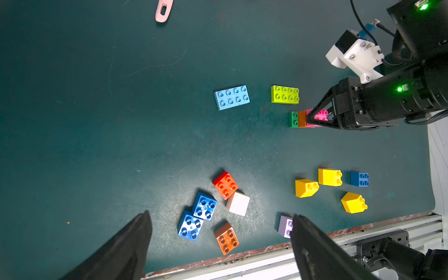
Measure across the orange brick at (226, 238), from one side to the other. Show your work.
True size: about 3.2 cm
Edges: (218, 242), (235, 234)
Apparent size = sqrt((235 - 218)^2 + (242 - 234)^2) = 19 px
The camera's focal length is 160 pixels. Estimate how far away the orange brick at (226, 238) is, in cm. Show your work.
Distance = focal length * true size / apparent size = 160 * 3.2 / 19 = 26.9 cm
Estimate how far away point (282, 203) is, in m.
0.32
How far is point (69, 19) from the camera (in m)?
0.22
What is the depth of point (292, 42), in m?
0.35
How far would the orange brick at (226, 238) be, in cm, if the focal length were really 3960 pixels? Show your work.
Distance = focal length * true size / apparent size = 3960 * 3.2 / 19 = 666.9 cm
